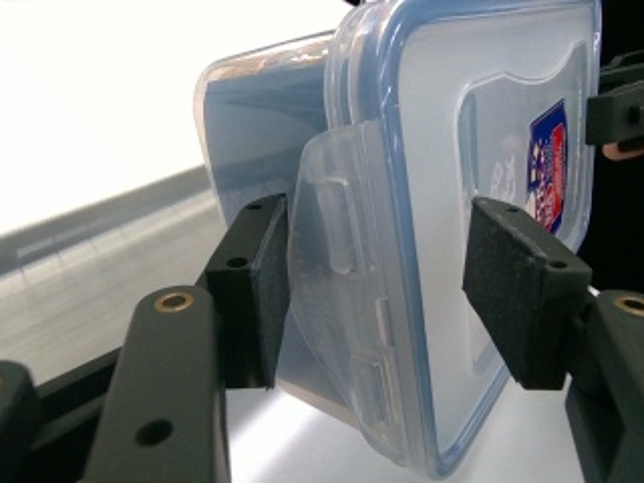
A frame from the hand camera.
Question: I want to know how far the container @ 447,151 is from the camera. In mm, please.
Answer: 124 mm.

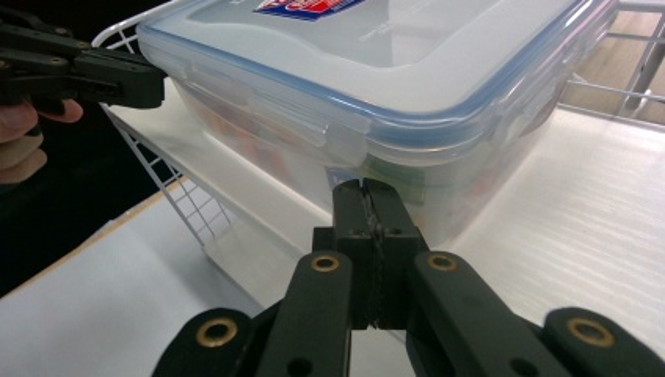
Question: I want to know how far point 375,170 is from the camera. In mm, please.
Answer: 103 mm.

